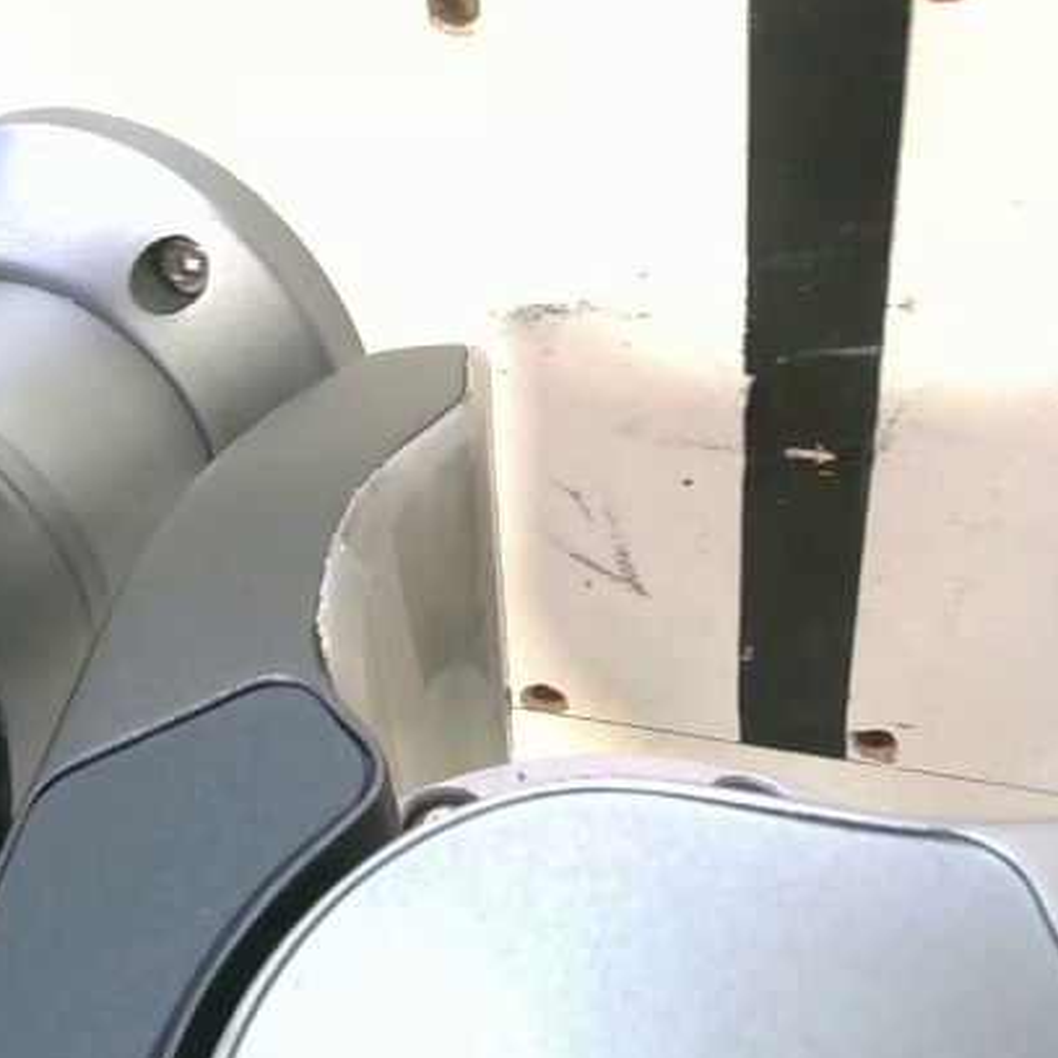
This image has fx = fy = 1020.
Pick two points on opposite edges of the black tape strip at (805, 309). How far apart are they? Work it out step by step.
Actual span ≈ 1.9 cm
Opposite edges: (750, 305), (882, 316)
Apparent span = √((882 - 750)² + (316 - 305)²) = 132 px
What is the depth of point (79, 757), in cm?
7.2
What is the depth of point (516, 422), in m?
0.177
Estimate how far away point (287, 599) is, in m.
0.081
